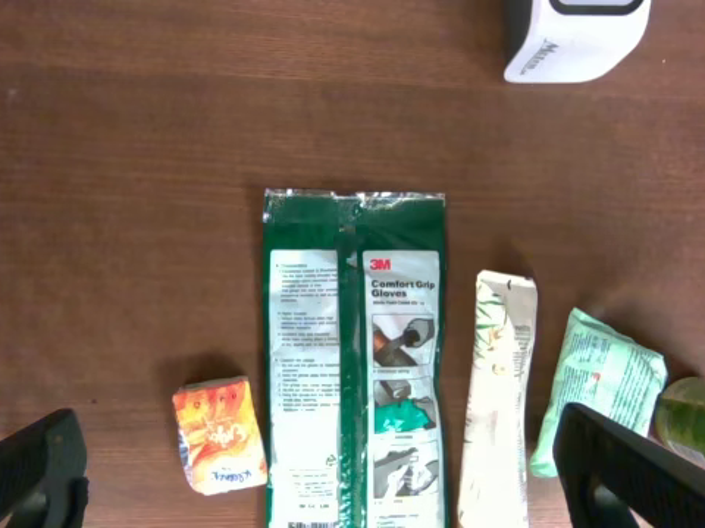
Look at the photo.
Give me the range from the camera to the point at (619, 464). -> 79 mm
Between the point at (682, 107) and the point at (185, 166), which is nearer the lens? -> the point at (185, 166)
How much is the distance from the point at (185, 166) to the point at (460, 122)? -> 222 mm
